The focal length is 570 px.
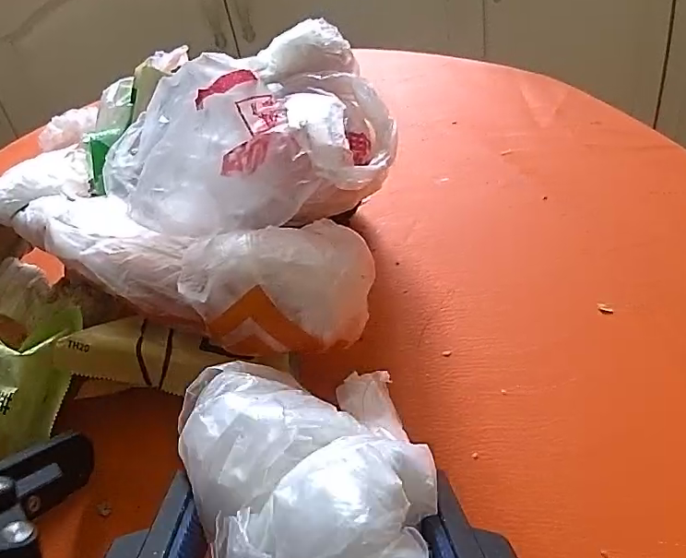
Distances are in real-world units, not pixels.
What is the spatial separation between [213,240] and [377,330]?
73 mm

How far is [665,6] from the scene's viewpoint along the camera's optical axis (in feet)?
2.993

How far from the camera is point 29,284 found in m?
0.207

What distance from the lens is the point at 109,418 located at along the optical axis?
191mm

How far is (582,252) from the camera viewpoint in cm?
21.5

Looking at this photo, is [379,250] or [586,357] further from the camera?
[379,250]

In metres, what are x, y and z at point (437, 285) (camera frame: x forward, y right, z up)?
(0.213, 0.036, -0.002)

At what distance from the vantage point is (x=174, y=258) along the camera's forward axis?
0.527 ft

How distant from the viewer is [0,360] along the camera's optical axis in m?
0.169

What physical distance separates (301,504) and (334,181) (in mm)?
87

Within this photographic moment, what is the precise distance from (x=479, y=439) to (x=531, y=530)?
0.034 m

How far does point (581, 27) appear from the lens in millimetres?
937

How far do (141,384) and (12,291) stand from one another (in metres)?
0.082

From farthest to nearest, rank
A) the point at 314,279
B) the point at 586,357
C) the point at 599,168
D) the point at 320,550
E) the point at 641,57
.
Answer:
the point at 641,57 → the point at 599,168 → the point at 586,357 → the point at 314,279 → the point at 320,550

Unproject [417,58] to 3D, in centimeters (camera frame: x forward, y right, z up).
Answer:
(35.4, 5.0, 14.6)

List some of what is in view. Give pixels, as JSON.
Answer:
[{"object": "crumpled clear plastic bag", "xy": [318, 516]}]

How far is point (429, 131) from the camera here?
0.944 ft

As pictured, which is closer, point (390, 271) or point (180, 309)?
point (180, 309)
